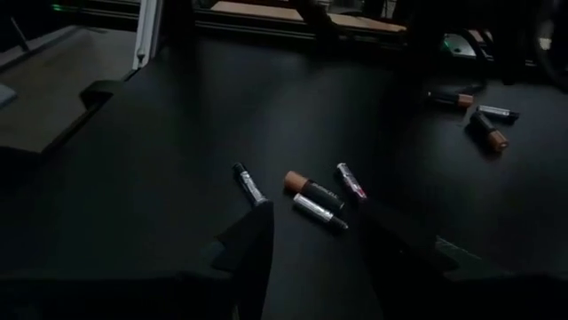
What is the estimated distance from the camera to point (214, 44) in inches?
16.28

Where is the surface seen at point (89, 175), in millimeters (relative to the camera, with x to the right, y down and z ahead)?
(-159, 11, 229)

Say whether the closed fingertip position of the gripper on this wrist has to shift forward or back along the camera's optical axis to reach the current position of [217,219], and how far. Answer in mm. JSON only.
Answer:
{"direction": "forward", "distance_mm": 100}

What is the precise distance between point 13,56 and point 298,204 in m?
2.714

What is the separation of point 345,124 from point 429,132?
8.7 cm

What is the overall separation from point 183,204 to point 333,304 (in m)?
0.126

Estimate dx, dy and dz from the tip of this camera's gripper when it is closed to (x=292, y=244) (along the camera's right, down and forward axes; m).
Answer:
(-0.007, 0.038, 0.090)

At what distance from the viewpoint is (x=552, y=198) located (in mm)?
243

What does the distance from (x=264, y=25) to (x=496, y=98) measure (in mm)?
335

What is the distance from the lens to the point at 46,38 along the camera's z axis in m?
2.222

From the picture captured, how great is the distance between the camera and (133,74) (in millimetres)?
349

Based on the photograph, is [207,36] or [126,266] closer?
[126,266]

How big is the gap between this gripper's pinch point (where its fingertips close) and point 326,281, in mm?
93

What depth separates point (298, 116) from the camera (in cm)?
30.2

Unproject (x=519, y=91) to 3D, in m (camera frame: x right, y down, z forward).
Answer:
(0.304, -0.092, 0.374)

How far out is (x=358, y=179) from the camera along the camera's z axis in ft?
0.806

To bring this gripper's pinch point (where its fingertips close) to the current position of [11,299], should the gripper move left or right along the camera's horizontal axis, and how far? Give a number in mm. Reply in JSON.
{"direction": "left", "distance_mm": 45}

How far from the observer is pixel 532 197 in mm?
243

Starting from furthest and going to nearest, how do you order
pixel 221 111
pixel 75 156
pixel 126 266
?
1. pixel 221 111
2. pixel 75 156
3. pixel 126 266

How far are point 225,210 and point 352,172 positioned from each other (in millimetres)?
111

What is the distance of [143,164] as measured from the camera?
241mm

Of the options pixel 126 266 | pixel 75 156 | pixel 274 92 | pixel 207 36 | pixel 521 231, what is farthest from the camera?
pixel 207 36

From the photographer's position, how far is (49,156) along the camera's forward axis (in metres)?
0.241

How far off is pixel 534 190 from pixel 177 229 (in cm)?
29.6

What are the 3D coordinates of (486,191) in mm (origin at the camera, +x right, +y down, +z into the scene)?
(170, 25, 244)

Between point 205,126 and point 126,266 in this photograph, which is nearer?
point 126,266

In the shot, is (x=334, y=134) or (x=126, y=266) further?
(x=334, y=134)
